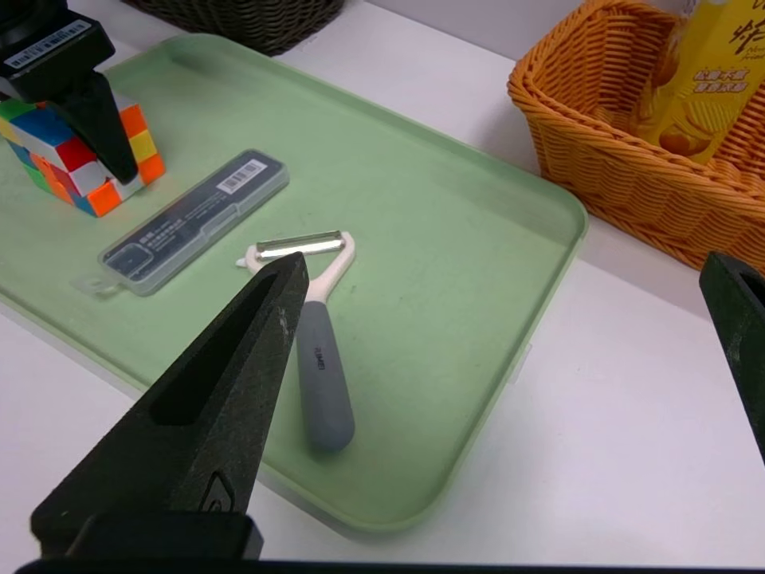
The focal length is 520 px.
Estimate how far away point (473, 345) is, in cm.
30.1
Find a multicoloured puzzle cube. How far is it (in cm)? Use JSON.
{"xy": [76, 151], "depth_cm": 28.9}
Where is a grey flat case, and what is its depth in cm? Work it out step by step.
Position in the image: (194, 219)
Edge pixels: (118, 279), (282, 162)
Span in pixels = √((282 - 118)² + (279 - 162)²) = 201 px
Real span ≈ 12.4 cm
Depth = focal length · real span / span in pixels = 520 · 12.4 / 201 = 32.1 cm
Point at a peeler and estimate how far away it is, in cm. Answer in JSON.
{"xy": [319, 342], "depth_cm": 26.7}
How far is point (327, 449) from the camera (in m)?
0.24
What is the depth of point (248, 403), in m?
0.09
